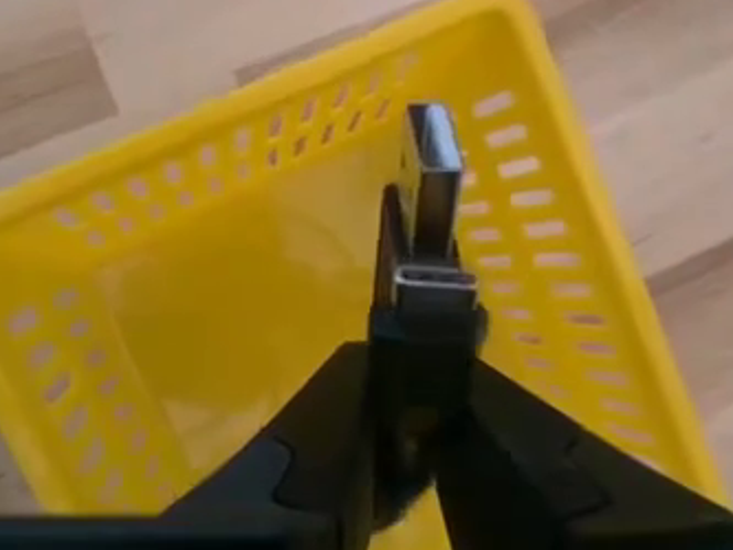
In this image, the yellow basket located at (183,295) sits on the gripper's left.
The yellow basket located at (183,295) lies ahead of the gripper tips, along the gripper axis, by 6.2 cm.
